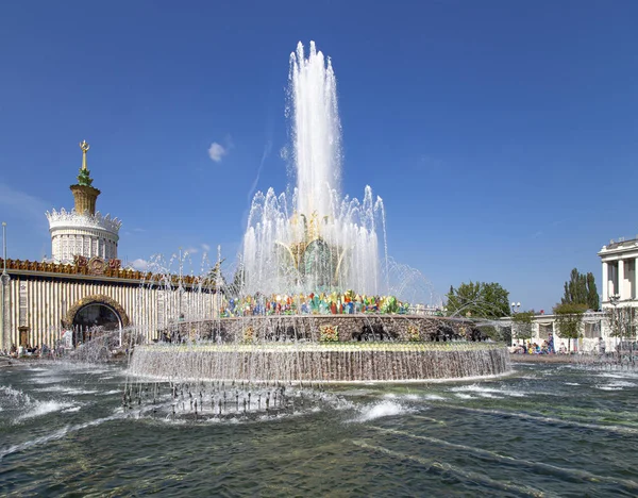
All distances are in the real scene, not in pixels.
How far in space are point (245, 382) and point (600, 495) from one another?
1409 cm

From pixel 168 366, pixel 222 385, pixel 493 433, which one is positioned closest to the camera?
pixel 493 433

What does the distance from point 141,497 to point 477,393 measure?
1199cm

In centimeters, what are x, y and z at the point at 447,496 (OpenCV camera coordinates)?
(181, 349, 720)

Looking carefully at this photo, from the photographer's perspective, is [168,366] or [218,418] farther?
[168,366]

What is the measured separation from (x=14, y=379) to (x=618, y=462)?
82.1 ft

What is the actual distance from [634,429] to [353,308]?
12.6m

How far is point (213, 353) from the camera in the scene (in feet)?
68.1

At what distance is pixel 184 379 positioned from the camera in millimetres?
21188

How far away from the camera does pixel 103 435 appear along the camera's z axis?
10.9 m

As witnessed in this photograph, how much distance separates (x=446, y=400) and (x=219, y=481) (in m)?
8.65

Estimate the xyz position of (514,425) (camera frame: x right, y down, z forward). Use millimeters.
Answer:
(4441, 4006, 11625)

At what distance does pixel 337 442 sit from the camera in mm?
10000

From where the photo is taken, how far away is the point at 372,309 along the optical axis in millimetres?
23047

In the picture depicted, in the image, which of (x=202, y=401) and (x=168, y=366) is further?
(x=168, y=366)

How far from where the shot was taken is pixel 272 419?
39.9ft

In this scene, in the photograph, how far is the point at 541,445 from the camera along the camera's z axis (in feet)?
32.6

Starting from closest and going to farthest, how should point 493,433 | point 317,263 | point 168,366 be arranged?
point 493,433 → point 168,366 → point 317,263

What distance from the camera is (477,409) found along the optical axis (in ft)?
44.0

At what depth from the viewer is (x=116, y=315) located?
49.4m

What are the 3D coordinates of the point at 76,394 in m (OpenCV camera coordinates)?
(-8.33, 4.98, 17.52)

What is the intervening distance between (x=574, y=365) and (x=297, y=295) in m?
18.6

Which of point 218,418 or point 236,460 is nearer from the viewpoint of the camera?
point 236,460
